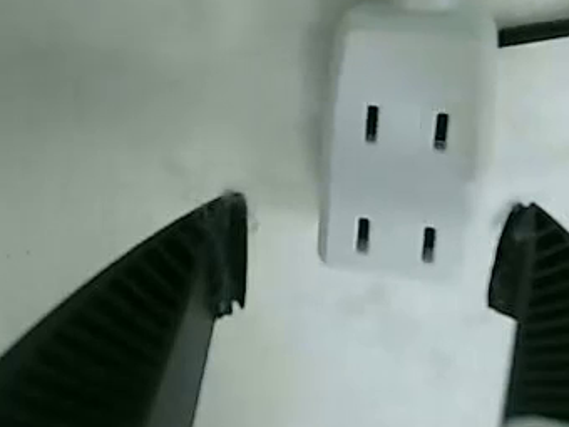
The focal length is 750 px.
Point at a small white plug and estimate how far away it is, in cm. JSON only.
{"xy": [409, 116], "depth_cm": 13.3}
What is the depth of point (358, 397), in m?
0.17
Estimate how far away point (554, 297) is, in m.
0.10
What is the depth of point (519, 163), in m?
0.15
